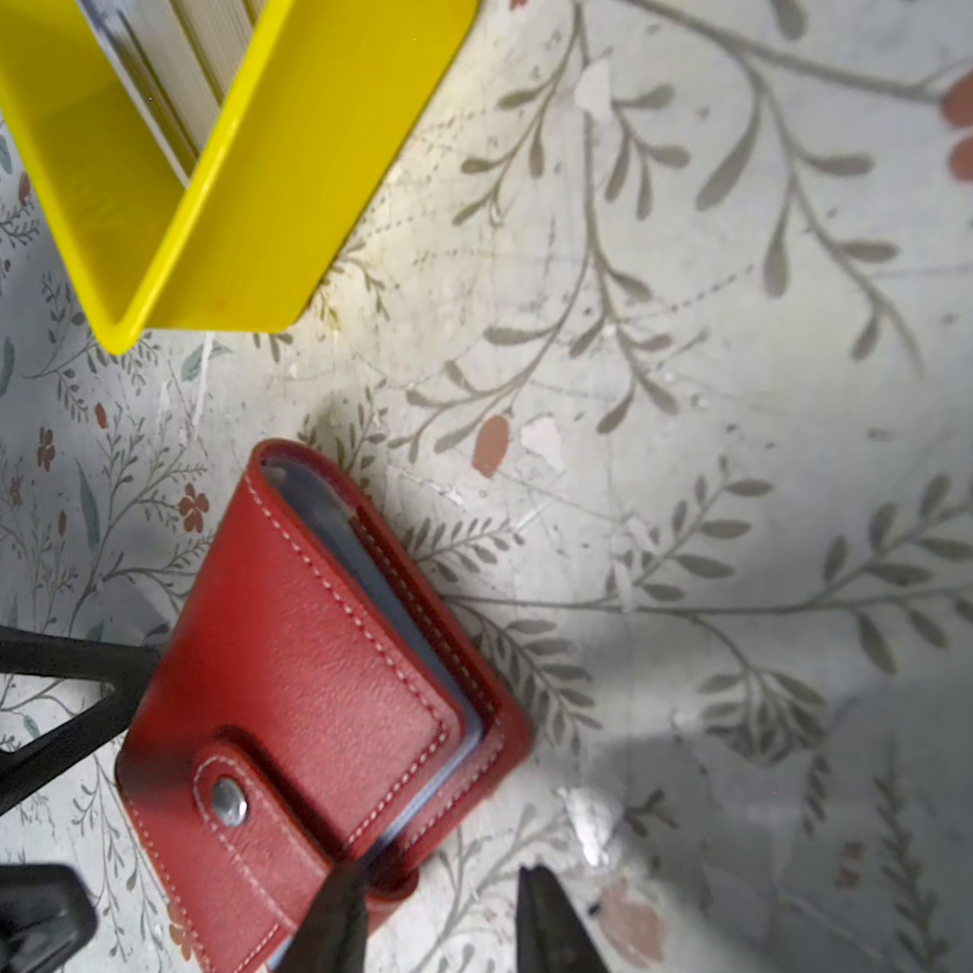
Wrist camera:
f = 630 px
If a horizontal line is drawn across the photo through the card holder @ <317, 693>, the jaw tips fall below it.
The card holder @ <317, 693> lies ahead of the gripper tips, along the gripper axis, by 2.6cm.
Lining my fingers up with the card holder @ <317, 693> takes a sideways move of 2.4cm left.
